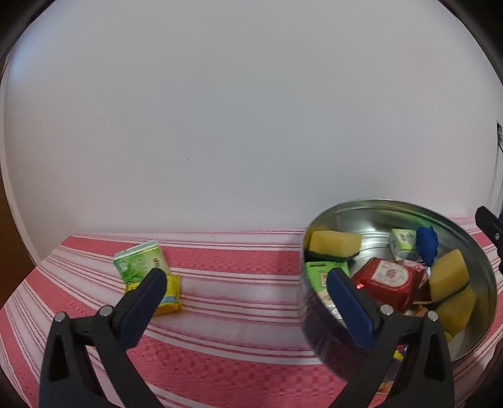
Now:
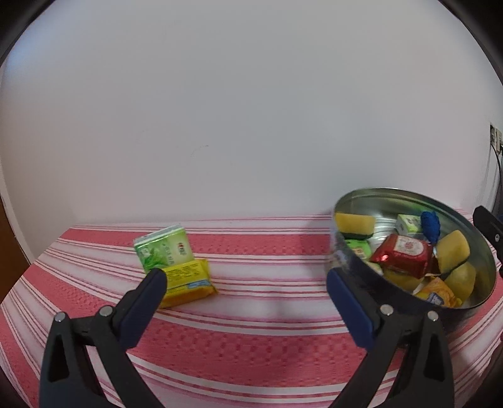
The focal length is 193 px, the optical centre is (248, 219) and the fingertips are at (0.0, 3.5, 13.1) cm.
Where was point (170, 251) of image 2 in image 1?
[146, 266]
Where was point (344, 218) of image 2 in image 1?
[321, 238]
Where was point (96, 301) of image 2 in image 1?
[83, 308]
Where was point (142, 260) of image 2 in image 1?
[121, 273]
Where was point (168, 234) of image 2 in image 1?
[144, 250]
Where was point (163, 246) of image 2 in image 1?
[139, 261]
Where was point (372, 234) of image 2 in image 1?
[358, 253]
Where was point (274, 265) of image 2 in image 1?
[246, 284]
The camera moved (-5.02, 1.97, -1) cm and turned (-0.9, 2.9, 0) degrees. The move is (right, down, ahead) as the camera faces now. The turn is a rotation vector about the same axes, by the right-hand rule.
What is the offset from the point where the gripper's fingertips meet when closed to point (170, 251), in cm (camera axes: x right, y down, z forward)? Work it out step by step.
Match in image 1: (146, 266)
Lens distortion: too large to triangulate
Depth by eye ≈ 23.4 cm
Right of the camera ≈ -10.1 cm
Down from the camera ≈ 4.2 cm
Offset = (right, down, depth) − fingertips = (-10.1, 4.2, 23.4) − (0.0, 3.5, 13.1) = (-10.1, 0.7, 10.3) cm
Between the fingers? no
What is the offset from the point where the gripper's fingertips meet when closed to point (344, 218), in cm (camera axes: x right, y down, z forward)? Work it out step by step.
Match in image 1: (321, 238)
Lens distortion: too large to triangulate
Depth by eye ≈ 22.4 cm
Right of the camera ≈ 12.2 cm
Down from the camera ≈ -0.2 cm
Offset = (right, down, depth) − fingertips = (12.2, -0.2, 22.4) − (0.0, 3.5, 13.1) = (12.2, -3.7, 9.3) cm
Between the fingers? no
